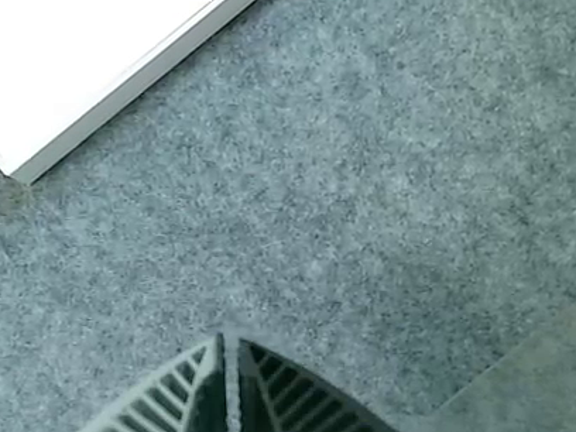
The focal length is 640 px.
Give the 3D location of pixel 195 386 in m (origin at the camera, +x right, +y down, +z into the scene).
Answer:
(-0.016, 0.030, 0.111)

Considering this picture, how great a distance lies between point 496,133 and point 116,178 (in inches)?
5.46

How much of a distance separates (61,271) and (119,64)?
76mm

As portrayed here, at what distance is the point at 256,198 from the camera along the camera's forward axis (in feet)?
0.772

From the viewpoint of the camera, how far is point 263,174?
0.774 feet

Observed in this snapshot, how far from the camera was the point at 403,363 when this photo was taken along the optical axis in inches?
9.32

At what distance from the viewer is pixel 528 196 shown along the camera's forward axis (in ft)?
0.773

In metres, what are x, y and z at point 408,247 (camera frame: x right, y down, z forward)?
(0.044, 0.012, 0.236)

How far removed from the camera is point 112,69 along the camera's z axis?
0.223 meters

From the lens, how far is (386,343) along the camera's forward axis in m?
0.236

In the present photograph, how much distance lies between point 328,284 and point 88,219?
90 millimetres

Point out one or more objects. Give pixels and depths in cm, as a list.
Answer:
- white board (84, 10): 22.2 cm

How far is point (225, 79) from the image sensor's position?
237 millimetres

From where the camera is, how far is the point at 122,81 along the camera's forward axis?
0.225 m

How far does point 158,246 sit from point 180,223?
1.1 cm
